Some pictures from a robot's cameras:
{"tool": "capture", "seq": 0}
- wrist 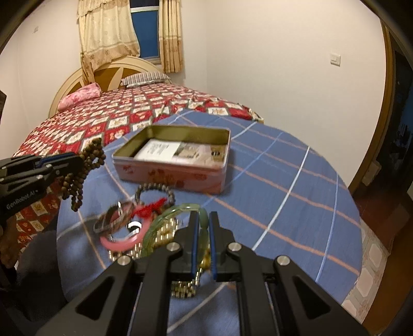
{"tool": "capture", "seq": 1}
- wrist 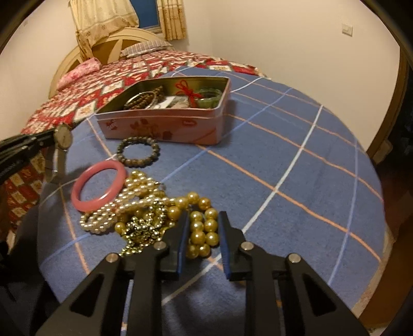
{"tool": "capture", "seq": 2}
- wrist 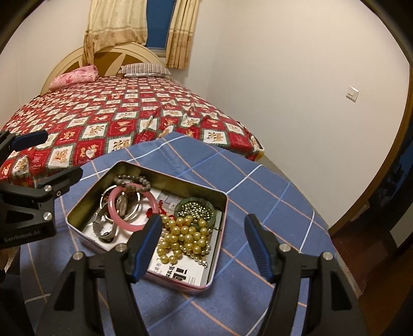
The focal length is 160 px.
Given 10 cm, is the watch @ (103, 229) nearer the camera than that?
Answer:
no
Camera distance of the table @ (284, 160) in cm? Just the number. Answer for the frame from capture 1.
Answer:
17.1
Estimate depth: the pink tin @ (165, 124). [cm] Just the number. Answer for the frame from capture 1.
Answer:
18.4
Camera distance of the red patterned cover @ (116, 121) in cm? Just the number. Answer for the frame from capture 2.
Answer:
44.0
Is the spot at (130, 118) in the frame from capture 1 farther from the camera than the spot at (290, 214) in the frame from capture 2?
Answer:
no
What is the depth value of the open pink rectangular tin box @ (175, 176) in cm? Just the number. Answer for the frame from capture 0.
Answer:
23.7
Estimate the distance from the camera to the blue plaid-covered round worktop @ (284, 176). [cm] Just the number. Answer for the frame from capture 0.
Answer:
27.3
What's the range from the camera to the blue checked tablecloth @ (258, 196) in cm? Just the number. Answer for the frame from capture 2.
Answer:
31.7
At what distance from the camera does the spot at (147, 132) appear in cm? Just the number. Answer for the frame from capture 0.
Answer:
36.2
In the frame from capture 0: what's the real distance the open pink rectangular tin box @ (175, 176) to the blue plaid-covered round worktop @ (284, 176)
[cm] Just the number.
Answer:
20.0
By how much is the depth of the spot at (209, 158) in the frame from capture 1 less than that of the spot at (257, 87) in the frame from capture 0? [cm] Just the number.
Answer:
127.0
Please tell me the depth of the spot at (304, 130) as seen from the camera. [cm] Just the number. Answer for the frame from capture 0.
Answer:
115.4
